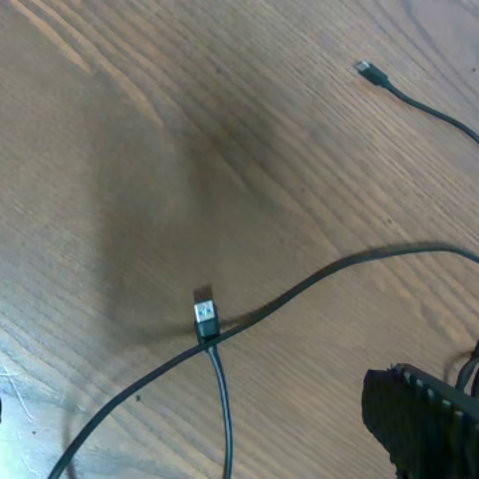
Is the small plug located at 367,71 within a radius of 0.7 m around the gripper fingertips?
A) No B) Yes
B
